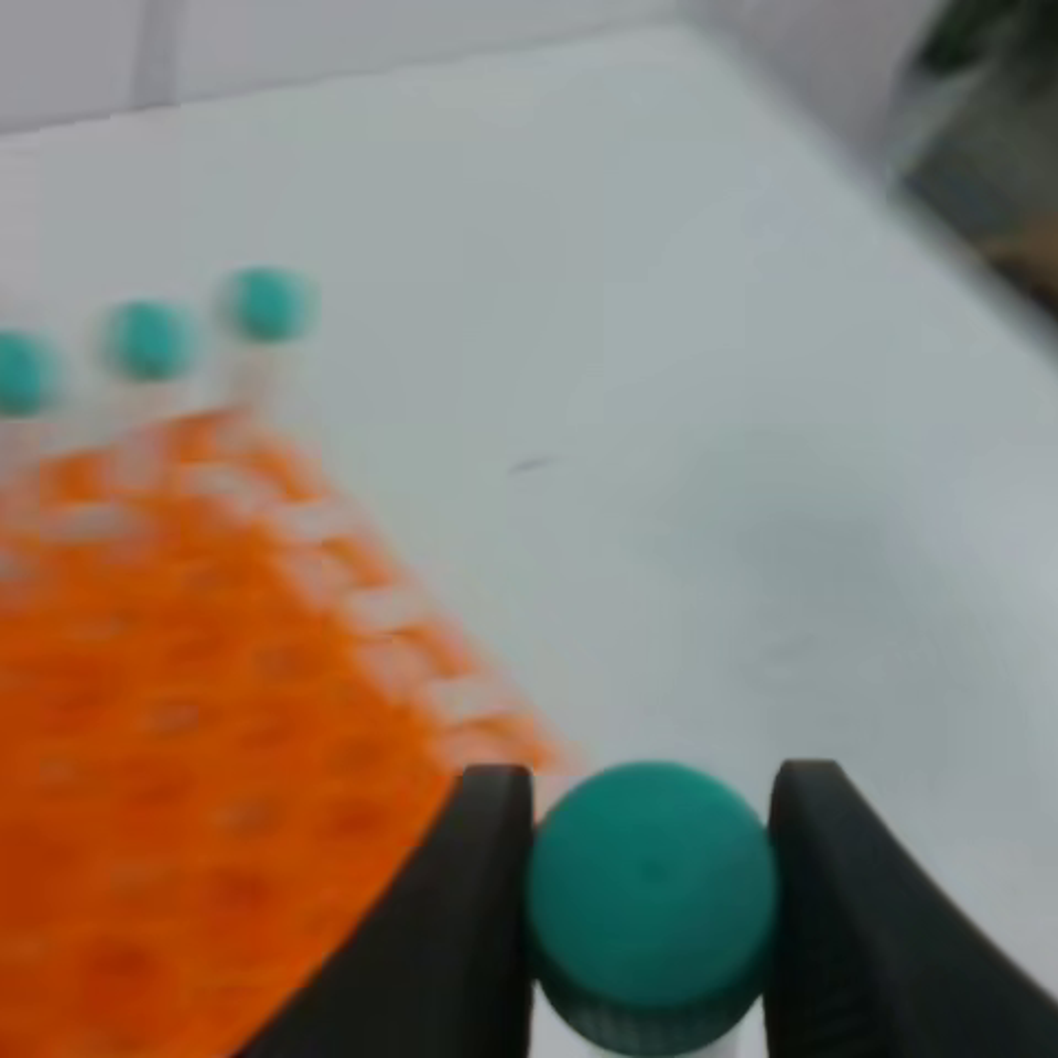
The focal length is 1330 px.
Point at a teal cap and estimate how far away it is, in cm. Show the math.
Location: (655, 884)
Opposite edges: (527, 910), (774, 910)
Apparent size = 774 - 527 = 247 px
Actual size ~ 1.9 cm
Distance from the camera = focal length * actual size / apparent size = 1330 * 1.9 / 247 = 10.2 cm
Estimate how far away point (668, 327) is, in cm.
62.0
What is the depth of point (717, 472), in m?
0.573
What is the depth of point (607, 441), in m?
0.558
